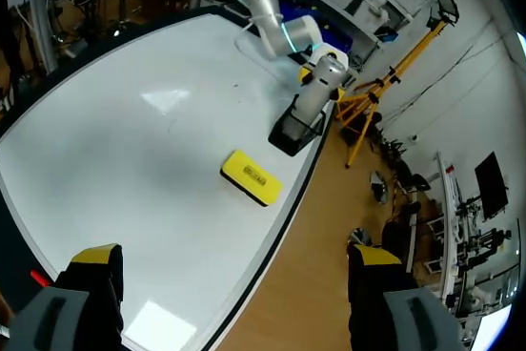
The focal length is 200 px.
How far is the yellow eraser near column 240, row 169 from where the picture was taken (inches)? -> 13.8 inches.
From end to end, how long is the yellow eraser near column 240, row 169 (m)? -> 0.109 metres.
